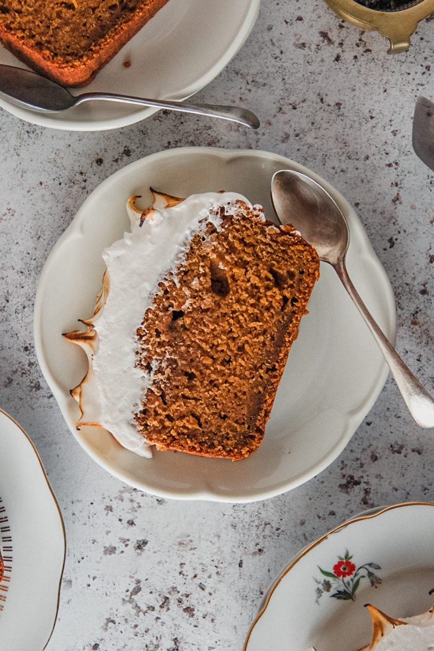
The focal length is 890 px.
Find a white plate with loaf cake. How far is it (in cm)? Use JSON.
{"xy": [206, 330], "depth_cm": 38.5}
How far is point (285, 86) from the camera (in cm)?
41.9
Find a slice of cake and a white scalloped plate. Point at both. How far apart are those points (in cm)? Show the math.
Slice of cake: at (194, 325), depth ≈ 38.6 cm
White scalloped plate: at (307, 376), depth ≈ 41.6 cm
Difference in the image plane ≈ 5.7 cm
Depth difference = 41.6 − 38.6 = 3.0 cm
Total distance = √(difference in the image plane² + depth difference²) = √(5.7² + 3.0²) = 6.4 cm
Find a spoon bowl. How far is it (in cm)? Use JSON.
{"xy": [311, 214], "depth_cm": 39.6}
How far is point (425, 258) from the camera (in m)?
0.421
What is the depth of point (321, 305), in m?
0.412
